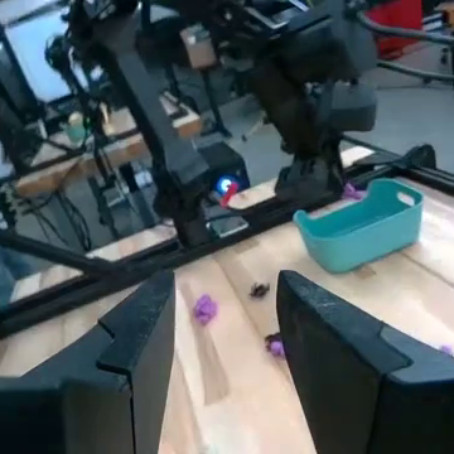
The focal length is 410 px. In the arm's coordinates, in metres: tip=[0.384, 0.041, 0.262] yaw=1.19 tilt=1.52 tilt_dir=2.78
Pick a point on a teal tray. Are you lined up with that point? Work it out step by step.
Teal tray: at (368, 228)
Spot straight below the gripper: below the image
Gap right in the image ≈ 0.139 m
Gap up in the image ≈ 0.360 m
Image right, in the arm's axes = (cos(yaw), sin(yaw)) = (cos(1.19), sin(1.19)) = (0.372, 0.928)
Image up, in the arm's axes = (-sin(yaw), cos(yaw)) = (-0.928, 0.372)
Move = gap right * image right + gap up * image up = 0.139 * (0.372, 0.928) + 0.360 * (-0.928, 0.372) = (-0.282, 0.263) m
Target = tip + move = (0.384, 0.041) + (-0.282, 0.263) = (0.102, 0.304) m
Length of the move = sqrt((-0.282)^2 + 0.263^2) = 0.386 m
Lined up (within 0.02 m)? 0.386 >= 0.02, so no
